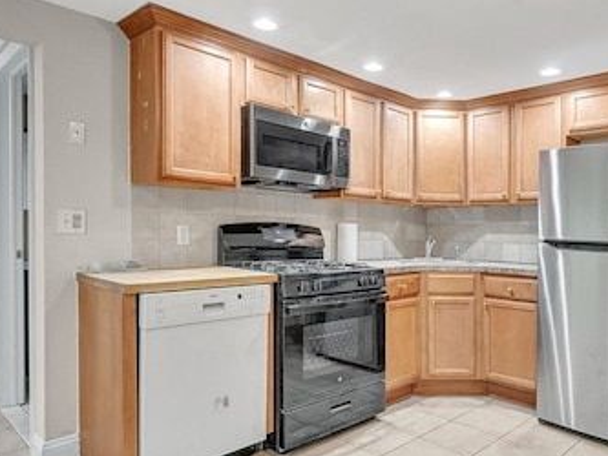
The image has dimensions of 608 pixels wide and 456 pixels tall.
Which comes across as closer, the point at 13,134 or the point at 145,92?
the point at 145,92

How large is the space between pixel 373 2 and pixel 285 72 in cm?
89

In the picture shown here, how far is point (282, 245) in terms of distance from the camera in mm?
3294

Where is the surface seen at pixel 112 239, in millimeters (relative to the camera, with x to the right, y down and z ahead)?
(-987, 67, 2722)

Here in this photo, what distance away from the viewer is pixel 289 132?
2984 mm

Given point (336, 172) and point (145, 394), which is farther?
point (336, 172)

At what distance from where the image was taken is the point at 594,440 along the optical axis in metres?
2.56

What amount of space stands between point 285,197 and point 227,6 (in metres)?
1.35

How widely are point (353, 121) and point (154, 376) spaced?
2169 millimetres

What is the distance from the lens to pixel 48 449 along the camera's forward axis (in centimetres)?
252

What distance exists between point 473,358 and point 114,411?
2313mm

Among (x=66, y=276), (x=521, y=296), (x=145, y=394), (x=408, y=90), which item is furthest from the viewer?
(x=408, y=90)

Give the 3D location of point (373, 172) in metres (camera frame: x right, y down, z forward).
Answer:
(0.54, -0.41, 3.60)

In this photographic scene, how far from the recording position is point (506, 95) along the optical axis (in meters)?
3.58

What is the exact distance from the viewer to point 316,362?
2.69 metres

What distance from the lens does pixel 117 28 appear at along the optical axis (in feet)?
9.05

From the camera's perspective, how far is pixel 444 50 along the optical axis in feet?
9.24

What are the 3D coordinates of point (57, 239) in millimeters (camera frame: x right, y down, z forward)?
(-1179, 63, 2555)

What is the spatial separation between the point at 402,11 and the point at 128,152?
162 centimetres

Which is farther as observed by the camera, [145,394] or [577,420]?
[577,420]

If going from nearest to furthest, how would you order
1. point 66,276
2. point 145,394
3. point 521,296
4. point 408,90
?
1. point 145,394
2. point 66,276
3. point 521,296
4. point 408,90

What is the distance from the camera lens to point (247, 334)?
246 centimetres

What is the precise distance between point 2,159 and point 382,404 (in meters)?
2.89
